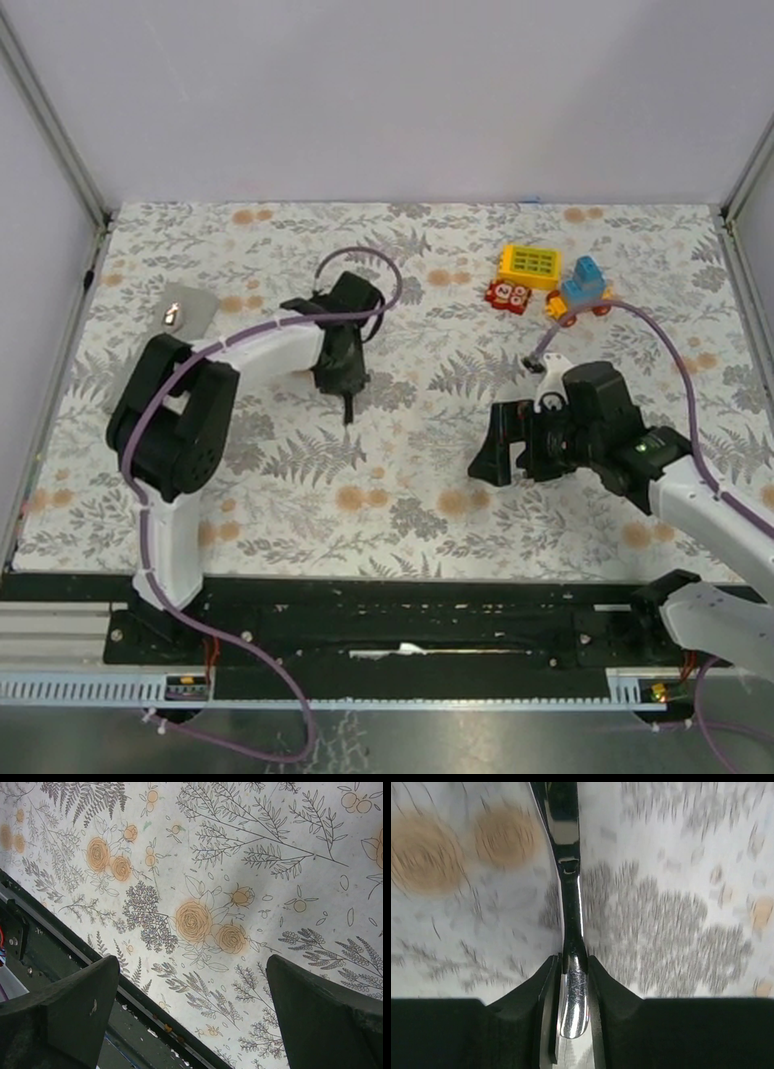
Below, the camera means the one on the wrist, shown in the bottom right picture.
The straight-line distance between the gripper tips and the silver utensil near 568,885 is 0.04 metres.
